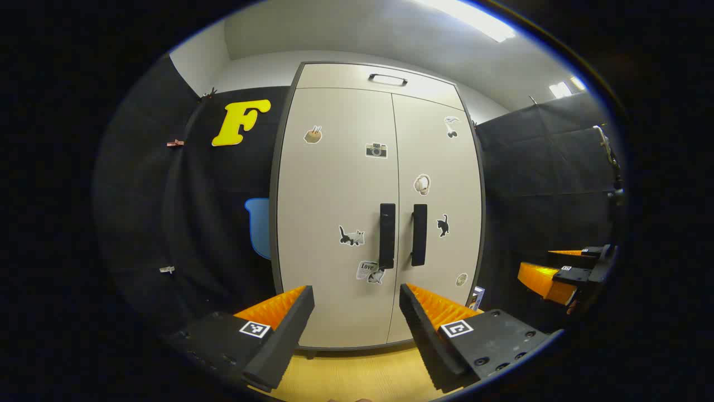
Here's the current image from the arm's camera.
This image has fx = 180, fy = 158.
> Quick check: how far is the tall pale shoe cabinet at pixel [334, 184] from the handle at pixel [387, 79]? In mm, please.
389
> Depth-wise, which is further back, the tall pale shoe cabinet at pixel [334, 184] or the surface at [257, 302]?
surface at [257, 302]
> In this picture, how far from the camera is the handle at pixel [387, 79]? In mm, please.
392
> Camera-to-surface at [420, 182] range? In mm, please.
375
